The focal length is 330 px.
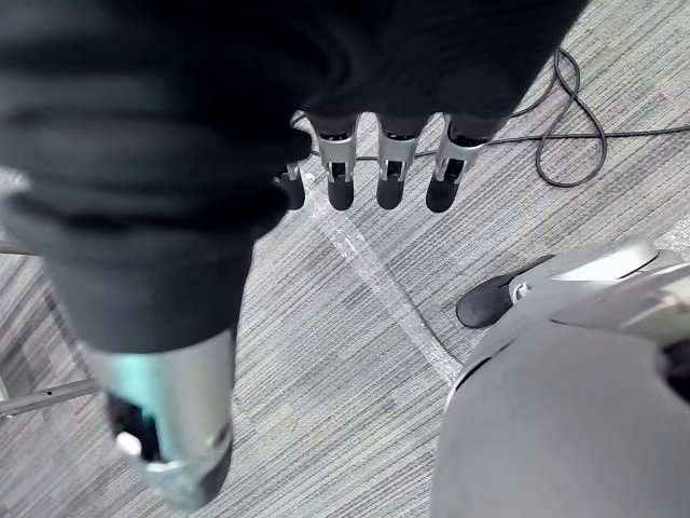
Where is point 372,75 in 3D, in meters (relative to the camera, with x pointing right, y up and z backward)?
(0.007, 0.040, -0.066)

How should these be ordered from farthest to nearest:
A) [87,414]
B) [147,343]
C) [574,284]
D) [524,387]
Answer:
[87,414], [574,284], [524,387], [147,343]

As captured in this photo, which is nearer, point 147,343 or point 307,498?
point 147,343

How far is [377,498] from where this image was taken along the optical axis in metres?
0.601

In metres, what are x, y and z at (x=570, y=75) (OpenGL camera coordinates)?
(0.379, 0.318, -0.523)

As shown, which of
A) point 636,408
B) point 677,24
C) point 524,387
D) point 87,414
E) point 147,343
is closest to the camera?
point 147,343

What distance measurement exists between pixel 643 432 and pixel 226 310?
4.23 inches

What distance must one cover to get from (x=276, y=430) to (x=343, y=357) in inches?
8.27

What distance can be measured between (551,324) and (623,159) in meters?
0.512

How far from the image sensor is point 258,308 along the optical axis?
688 mm

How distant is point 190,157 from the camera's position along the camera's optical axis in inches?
1.79

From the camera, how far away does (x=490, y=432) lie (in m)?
0.122

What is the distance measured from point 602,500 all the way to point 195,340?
100 mm

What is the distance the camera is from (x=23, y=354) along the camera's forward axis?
0.926m

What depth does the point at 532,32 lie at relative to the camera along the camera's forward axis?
6.1cm

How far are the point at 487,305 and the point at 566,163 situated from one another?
0.260 m

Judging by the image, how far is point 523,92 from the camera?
0.082m

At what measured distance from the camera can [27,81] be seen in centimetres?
3.8

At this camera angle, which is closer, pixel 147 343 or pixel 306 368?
pixel 147 343

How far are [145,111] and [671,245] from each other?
0.680m

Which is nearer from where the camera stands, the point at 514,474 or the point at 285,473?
the point at 514,474

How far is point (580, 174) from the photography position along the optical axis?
516 millimetres

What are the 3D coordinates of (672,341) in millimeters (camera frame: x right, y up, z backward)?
(105, -22, -101)
